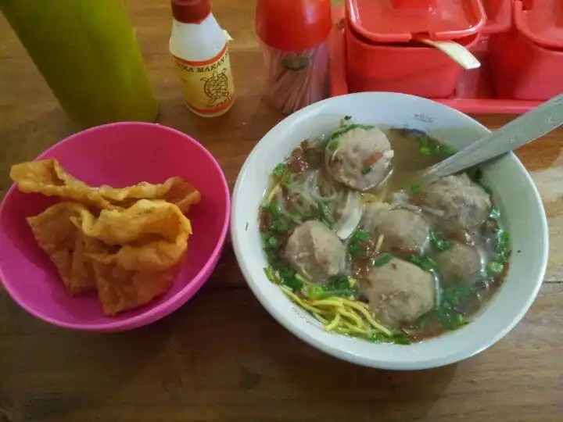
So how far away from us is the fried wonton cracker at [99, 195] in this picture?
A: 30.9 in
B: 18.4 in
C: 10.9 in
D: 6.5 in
B
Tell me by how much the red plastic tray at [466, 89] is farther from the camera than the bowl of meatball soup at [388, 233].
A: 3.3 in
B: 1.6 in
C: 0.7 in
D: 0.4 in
A
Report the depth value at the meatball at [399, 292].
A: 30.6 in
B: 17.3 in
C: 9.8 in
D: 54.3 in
B
